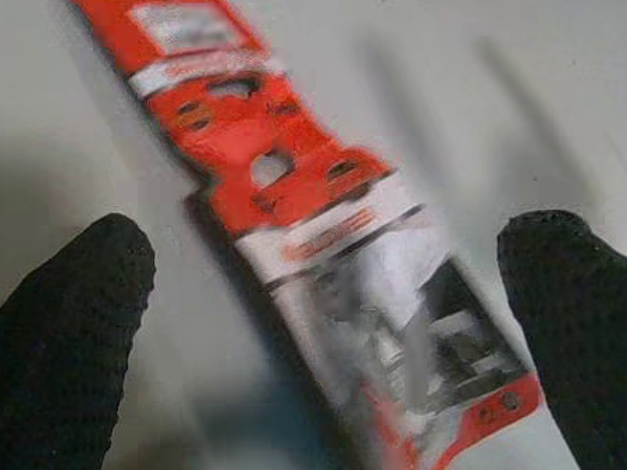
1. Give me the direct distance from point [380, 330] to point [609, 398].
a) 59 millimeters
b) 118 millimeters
a) 59 millimeters
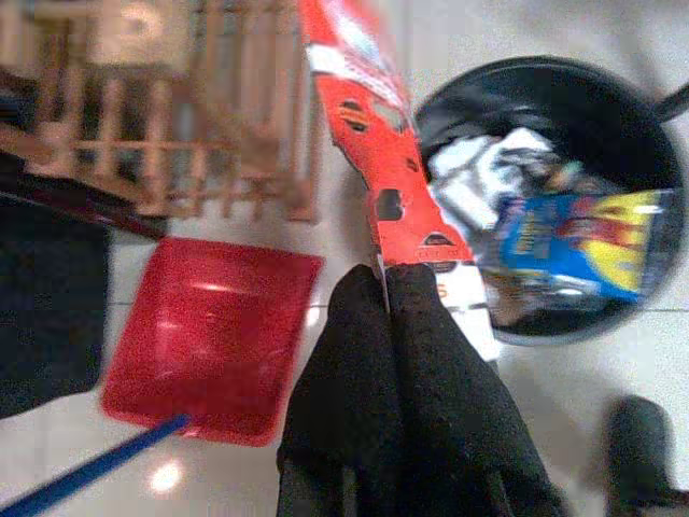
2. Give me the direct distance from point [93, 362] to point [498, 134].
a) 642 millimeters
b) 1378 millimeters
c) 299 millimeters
a) 642 millimeters
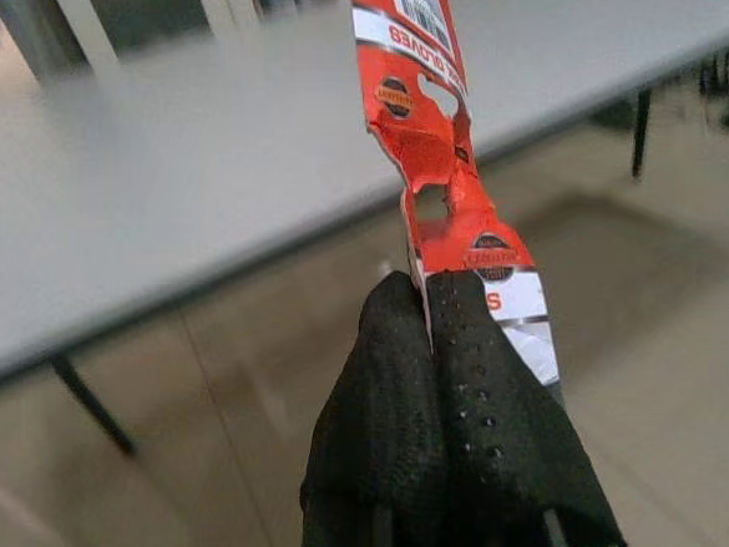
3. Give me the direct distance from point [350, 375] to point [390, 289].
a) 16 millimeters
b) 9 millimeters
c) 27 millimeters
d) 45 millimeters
c) 27 millimeters
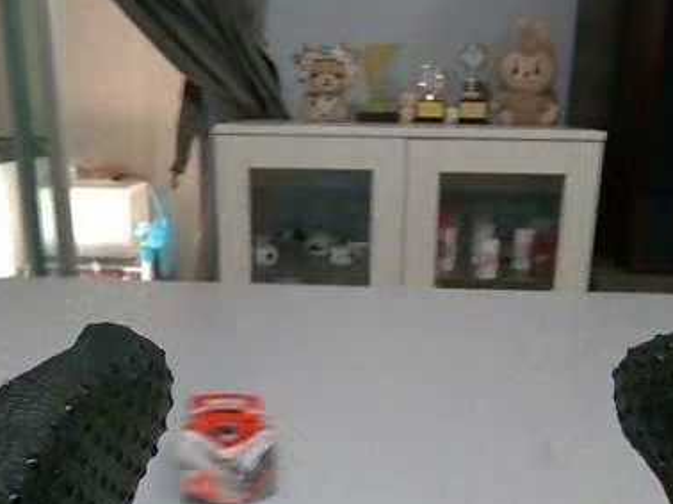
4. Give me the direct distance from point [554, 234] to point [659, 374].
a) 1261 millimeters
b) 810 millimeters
a) 1261 millimeters
